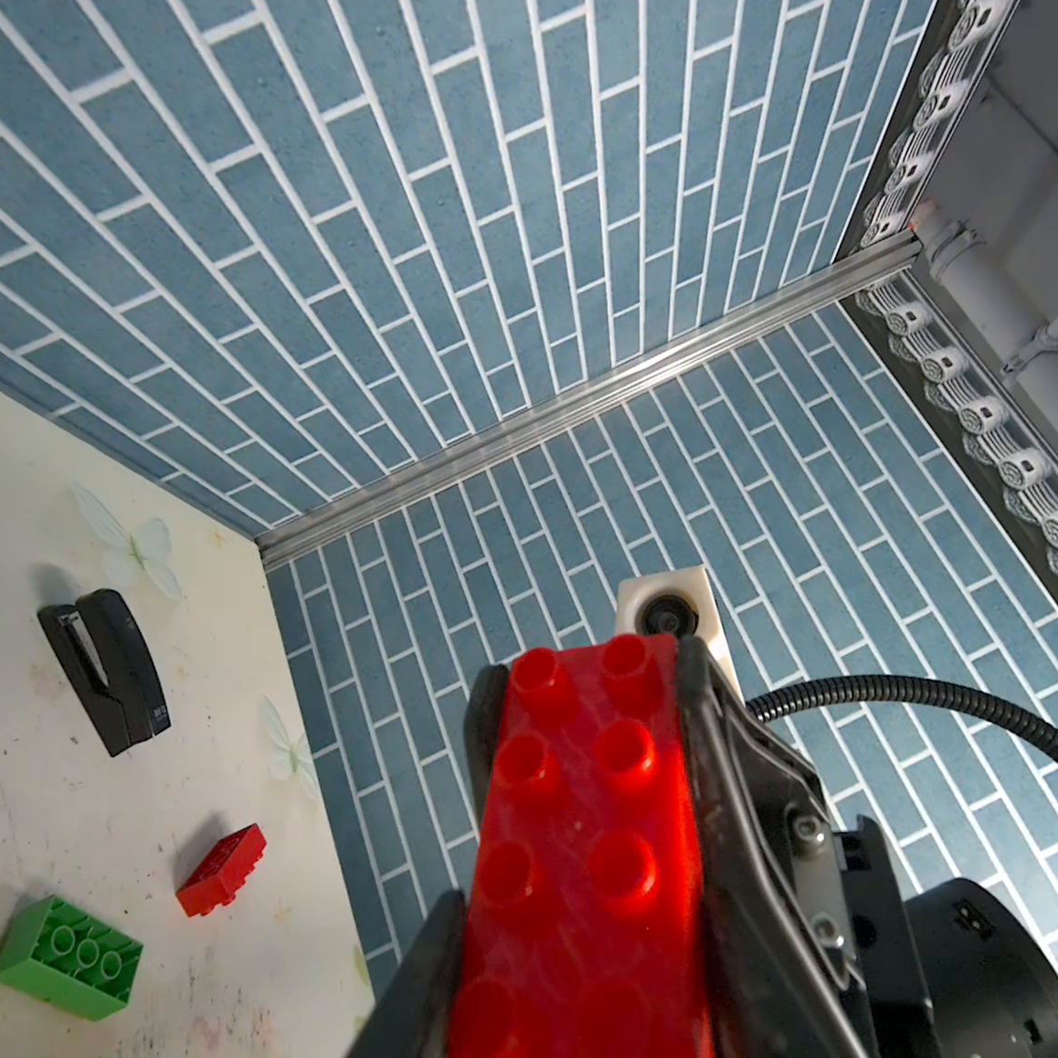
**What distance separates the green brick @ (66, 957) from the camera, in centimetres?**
approx. 32.1 centimetres

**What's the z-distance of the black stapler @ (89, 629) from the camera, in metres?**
approx. 0.403 metres

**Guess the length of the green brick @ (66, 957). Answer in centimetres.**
approx. 7.0 centimetres

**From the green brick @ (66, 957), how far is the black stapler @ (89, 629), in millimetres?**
approx. 179 millimetres

